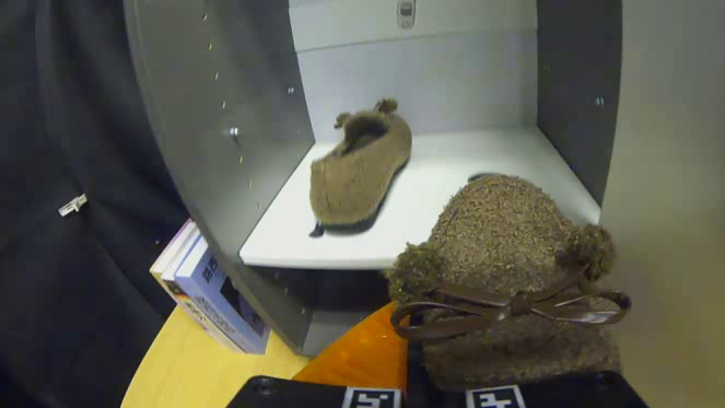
Q1. In this picture, how far from the camera is pixel (445, 103)? Tell me briefly.
A1. It's roughly 496 mm from the lens.

Q2. At what distance from the camera does pixel (284, 303) appear? Tell me briefly.
A2. Roughly 419 mm from the viewpoint.

Q3. Please determine how far apart pixel (645, 45) and pixel (445, 103) are. Tell me briefly.
A3. I get 360 mm.

Q4. the depth at pixel (550, 19)? Tell me briefly.
A4. Roughly 330 mm.

